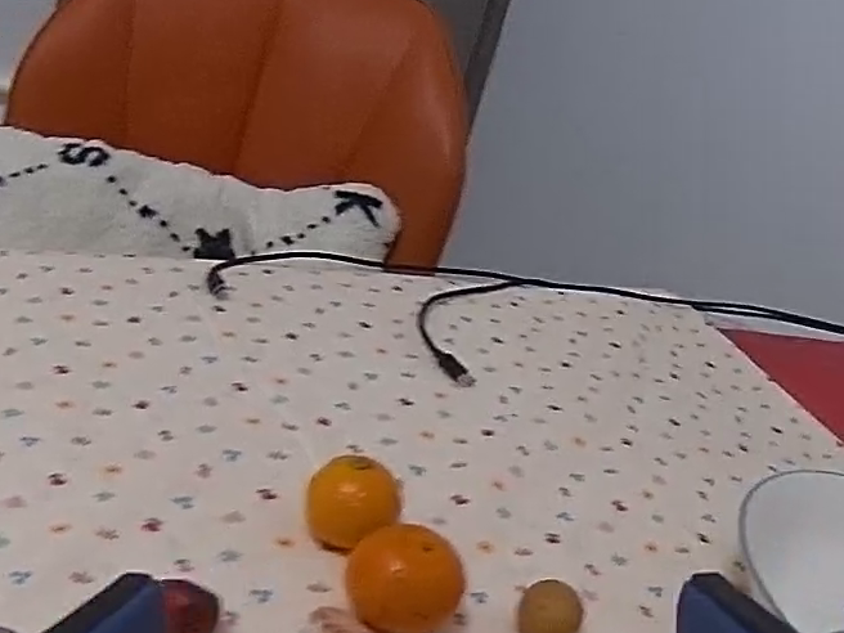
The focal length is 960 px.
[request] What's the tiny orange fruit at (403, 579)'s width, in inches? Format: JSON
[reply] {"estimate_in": 1.6}
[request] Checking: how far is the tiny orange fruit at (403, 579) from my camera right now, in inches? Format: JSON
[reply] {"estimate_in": 13.1}
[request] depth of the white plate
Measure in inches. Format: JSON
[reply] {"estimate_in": 18.2}
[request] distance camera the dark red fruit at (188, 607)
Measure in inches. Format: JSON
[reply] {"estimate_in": 11.9}
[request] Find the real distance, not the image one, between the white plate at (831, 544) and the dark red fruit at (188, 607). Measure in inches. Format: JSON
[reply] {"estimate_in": 13.0}
